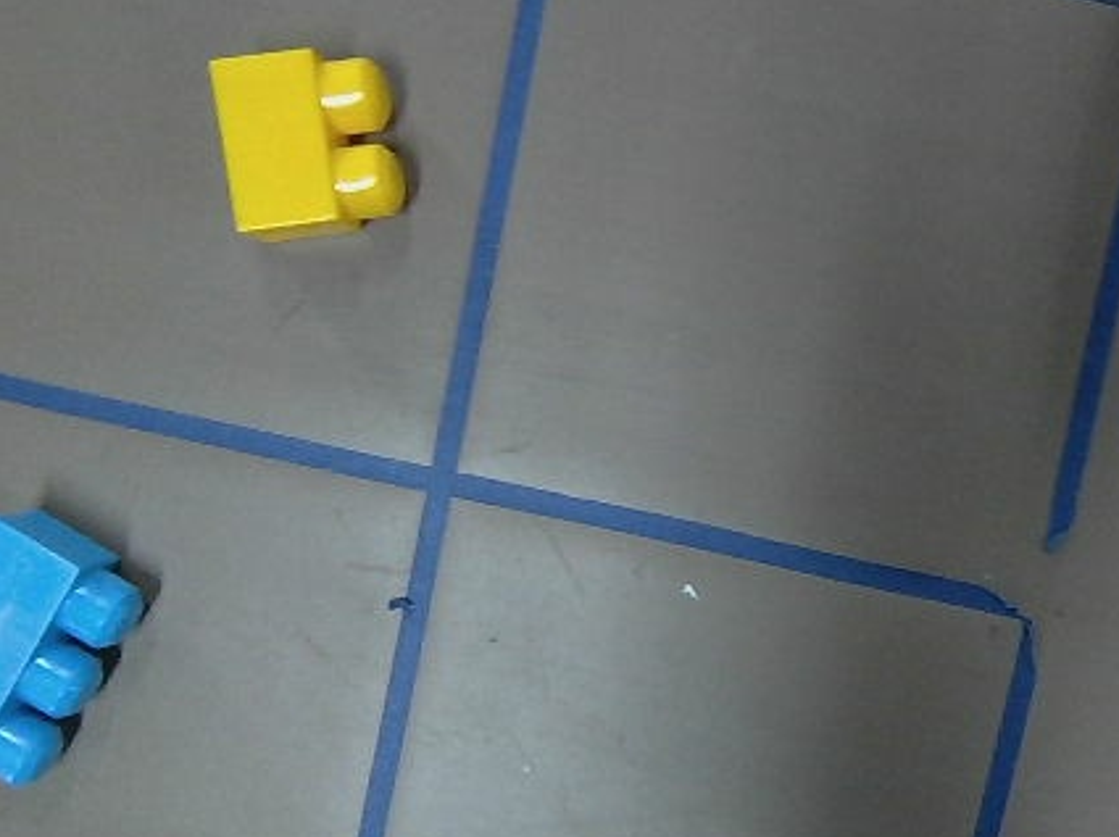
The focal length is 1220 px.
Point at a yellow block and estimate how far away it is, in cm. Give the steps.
Pixel: (293, 109)
Edge pixels: (295, 51), (324, 233)
Size in the image = sqrt((324 - 295)**2 + (233 - 51)**2) = 184 px
Actual size ~ 6.5 cm
Depth = focal length * actual size / size in the image = 1220 * 6.5 / 184 = 43.1 cm
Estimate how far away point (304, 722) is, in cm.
48.7
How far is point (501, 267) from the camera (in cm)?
47.5
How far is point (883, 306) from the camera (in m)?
0.477
